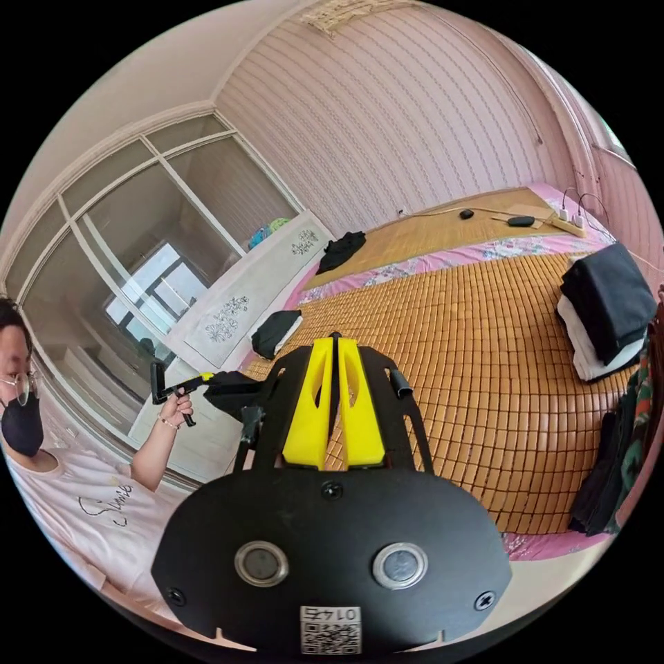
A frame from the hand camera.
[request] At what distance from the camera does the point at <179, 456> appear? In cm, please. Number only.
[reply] 113.5
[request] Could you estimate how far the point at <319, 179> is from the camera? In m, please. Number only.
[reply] 1.606
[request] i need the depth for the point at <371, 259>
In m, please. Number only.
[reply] 1.277
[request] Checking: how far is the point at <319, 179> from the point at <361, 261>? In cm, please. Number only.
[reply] 115.4
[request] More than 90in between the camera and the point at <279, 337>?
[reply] nope
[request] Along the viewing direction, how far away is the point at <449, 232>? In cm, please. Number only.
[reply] 92.3
